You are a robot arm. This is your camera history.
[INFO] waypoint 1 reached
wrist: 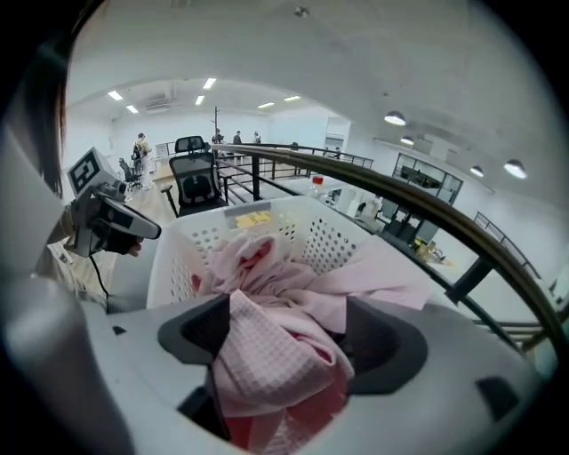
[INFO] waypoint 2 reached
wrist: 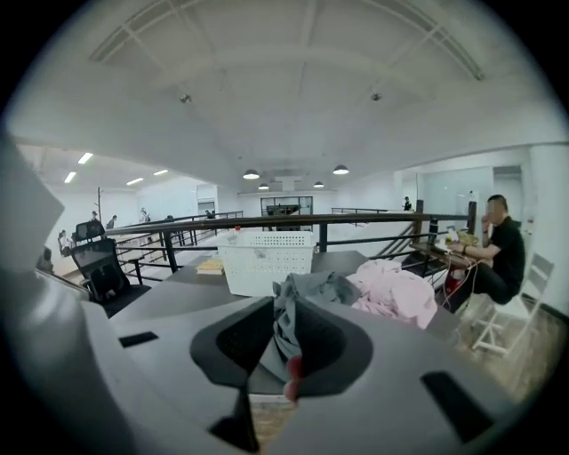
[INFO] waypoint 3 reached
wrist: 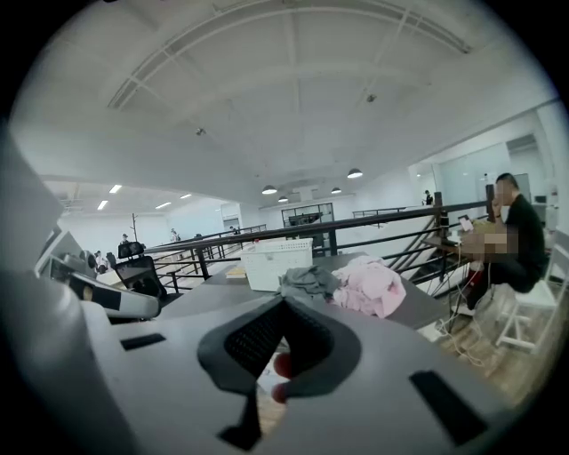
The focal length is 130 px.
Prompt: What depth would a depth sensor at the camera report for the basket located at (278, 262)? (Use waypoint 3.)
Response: about 601 mm

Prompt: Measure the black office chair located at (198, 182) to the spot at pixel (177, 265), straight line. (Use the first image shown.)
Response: about 1649 mm

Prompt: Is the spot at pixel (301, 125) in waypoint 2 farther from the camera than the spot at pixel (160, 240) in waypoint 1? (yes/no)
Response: yes

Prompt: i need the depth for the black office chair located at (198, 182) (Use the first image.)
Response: about 1377 mm

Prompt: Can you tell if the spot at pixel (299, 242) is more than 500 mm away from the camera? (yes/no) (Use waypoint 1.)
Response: no

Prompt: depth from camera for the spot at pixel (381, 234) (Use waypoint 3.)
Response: about 2340 mm

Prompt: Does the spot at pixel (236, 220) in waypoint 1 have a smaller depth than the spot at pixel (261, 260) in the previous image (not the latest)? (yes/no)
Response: yes

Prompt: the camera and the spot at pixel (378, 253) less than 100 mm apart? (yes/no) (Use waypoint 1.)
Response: no

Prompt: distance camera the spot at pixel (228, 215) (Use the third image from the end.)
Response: about 203 mm

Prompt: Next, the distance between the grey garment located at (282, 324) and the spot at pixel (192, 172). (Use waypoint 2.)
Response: about 4118 mm

